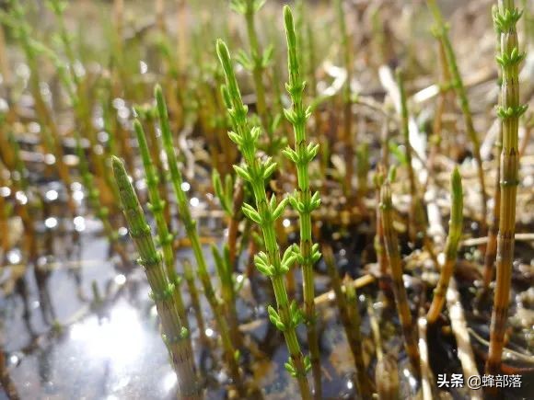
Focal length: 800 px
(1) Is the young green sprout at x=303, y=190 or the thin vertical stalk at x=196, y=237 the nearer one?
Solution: It looks like the young green sprout is nearer.
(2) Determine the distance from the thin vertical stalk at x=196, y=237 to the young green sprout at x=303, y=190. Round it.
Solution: Looks like 8 cm.
